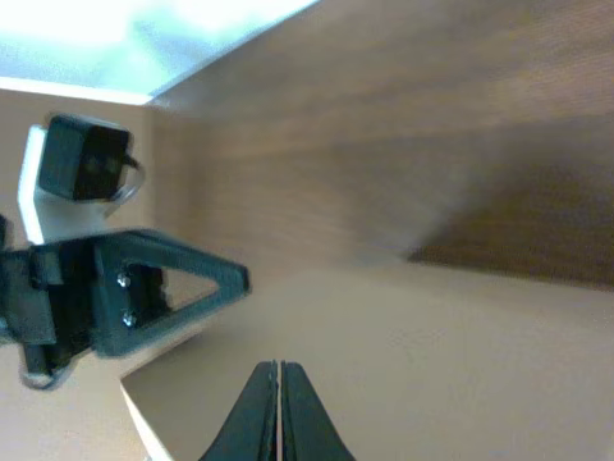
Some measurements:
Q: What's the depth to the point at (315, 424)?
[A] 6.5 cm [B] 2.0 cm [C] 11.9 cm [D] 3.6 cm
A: A
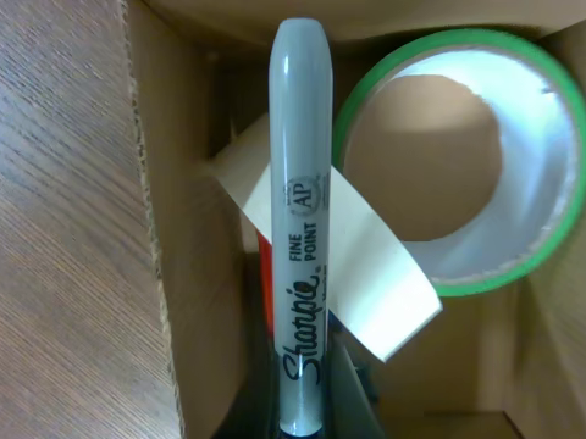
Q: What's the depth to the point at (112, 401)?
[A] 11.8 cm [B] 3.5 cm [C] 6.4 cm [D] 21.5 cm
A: D
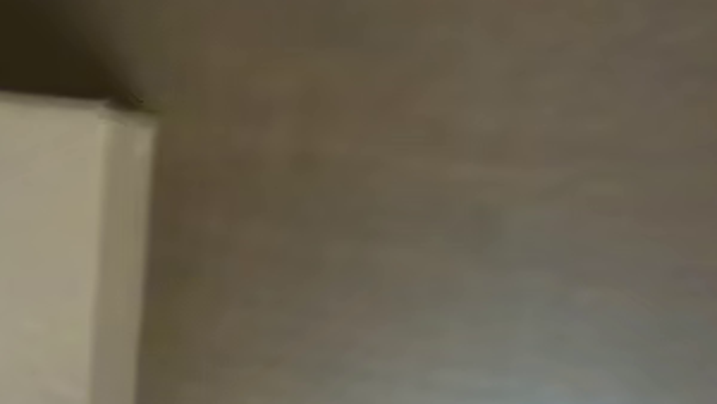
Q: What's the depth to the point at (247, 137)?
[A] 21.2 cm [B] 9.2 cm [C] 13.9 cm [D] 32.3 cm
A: D
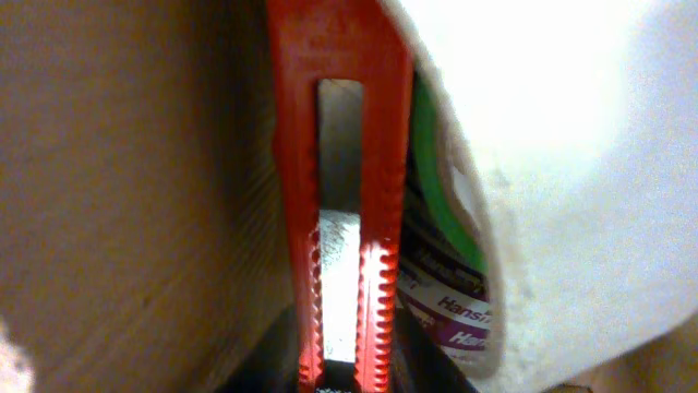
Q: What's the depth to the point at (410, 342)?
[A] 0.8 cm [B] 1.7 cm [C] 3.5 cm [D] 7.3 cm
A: D
